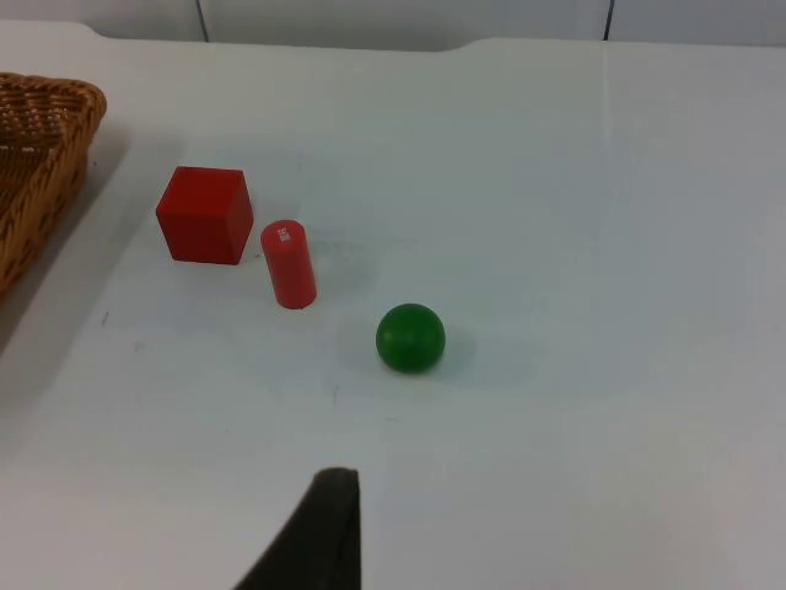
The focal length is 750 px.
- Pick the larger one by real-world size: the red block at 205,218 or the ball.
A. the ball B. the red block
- B
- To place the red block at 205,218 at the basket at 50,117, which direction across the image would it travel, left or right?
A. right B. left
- B
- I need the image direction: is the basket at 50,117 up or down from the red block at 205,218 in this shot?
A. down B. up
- B
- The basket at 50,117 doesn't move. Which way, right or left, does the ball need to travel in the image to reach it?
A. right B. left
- B
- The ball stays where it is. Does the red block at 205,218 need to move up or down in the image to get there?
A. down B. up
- A
